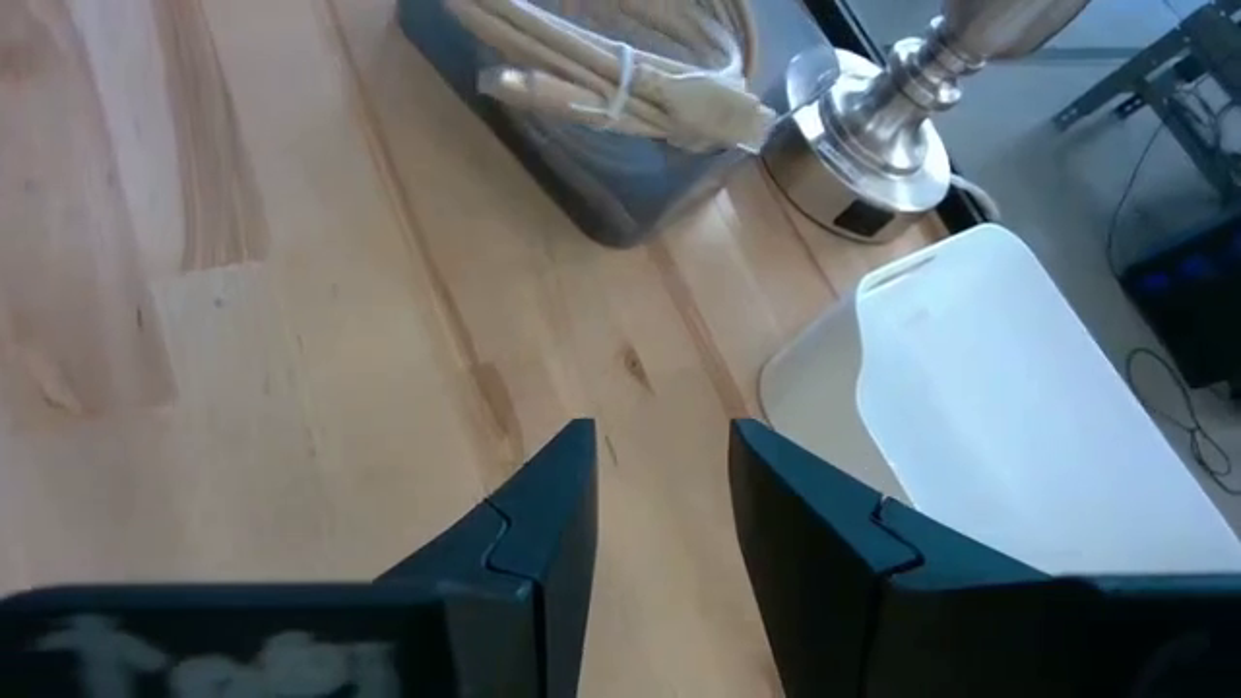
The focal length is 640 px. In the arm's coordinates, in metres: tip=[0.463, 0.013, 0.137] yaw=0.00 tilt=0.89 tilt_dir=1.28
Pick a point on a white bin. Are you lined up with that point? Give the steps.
White bin: at (945, 386)
Where the gripper would land if lowered vertically: (514, 570)
Error right in the picture ≈ 0.237 m
Error up in the picture ≈ 0.109 m
Picture right, in the arm's axes = (cos(yaw), sin(yaw)) = (cos(0.00), sin(0.00)) = (1.000, 0.000)
Picture up, in the arm's axes = (-sin(yaw), cos(yaw)) = (0.000, 1.000)
Move = error right × picture right + error up × picture up = 0.237 × (1.000, 0.000) + 0.109 × (0.000, 1.000) = (0.237, 0.109) m
Goal = tip + move = (0.463, 0.013) + (0.237, 0.109) = (0.700, 0.122) m
Length of the move = √(0.237² + 0.109²) = 0.261 m
Lined up (within 0.02 m)? 0.261 ≥ 0.02, so no
